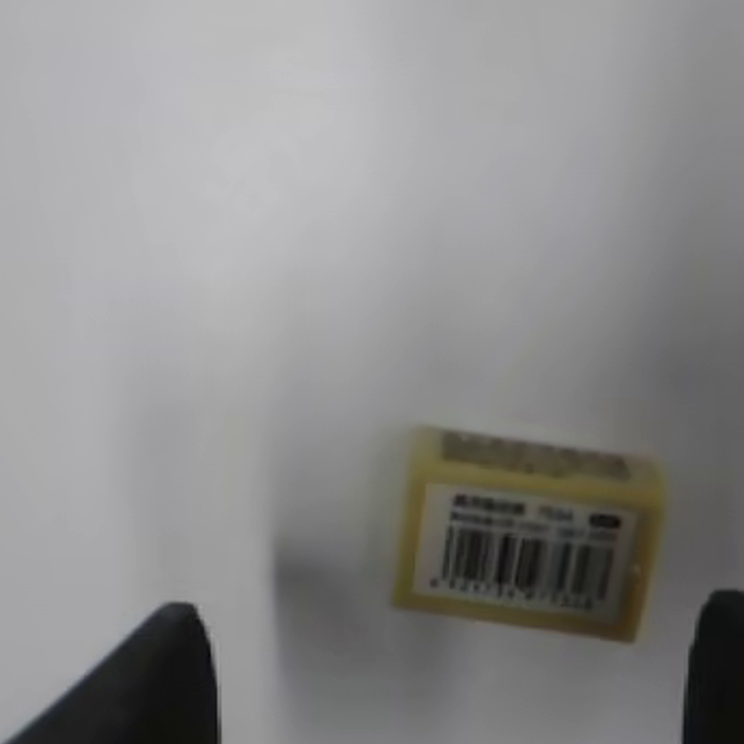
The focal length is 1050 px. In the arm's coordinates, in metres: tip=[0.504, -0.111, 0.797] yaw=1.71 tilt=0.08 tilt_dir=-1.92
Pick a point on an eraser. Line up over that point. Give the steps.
Eraser: pixel (523, 547)
Going straight down, the gripper lands at: (461, 632)
Error right in the picture ≈ 0.008 m
Error up in the picture ≈ 0.012 m
Picture right, in the arm's axes = (cos(yaw), sin(yaw)) = (cos(1.71), sin(1.71)) = (-0.139, 0.990)
Picture up, in the arm's axes = (-sin(yaw), cos(yaw)) = (-0.990, -0.139)
Move = error right * picture right + error up * picture up = 0.008 * (-0.139, 0.990) + 0.012 * (-0.990, -0.139) = (-0.013, 0.006) m
Goal = tip + move = (0.504, -0.111) + (-0.013, 0.006) = (0.491, -0.105) m
Distance to move = sqrt((-0.013)^2 + 0.006^2) = 0.014 m
Lined up to begin with (within 0.02 m)? 0.014 < 0.02, so yes
